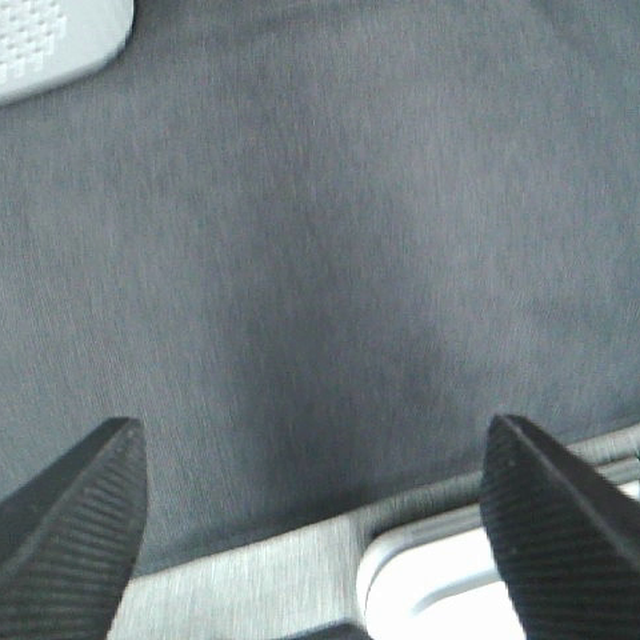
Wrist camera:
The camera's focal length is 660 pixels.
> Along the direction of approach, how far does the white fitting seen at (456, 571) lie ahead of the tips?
around 15.2 centimetres
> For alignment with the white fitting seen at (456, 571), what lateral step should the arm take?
7.2 centimetres to the right
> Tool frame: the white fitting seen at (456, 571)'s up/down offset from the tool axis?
17.1 centimetres down
